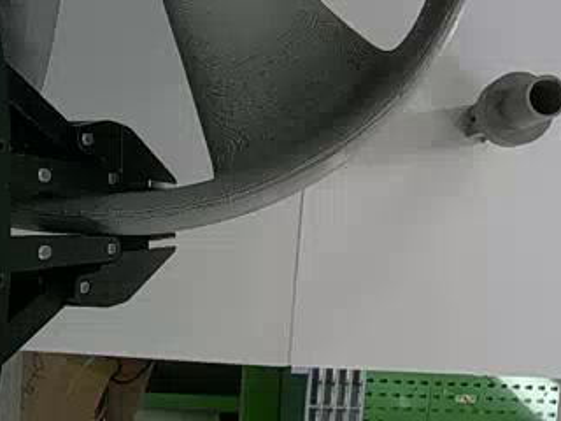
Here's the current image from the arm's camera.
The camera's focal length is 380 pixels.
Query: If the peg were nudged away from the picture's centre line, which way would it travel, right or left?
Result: right
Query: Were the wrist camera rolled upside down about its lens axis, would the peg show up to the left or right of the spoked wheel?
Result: left
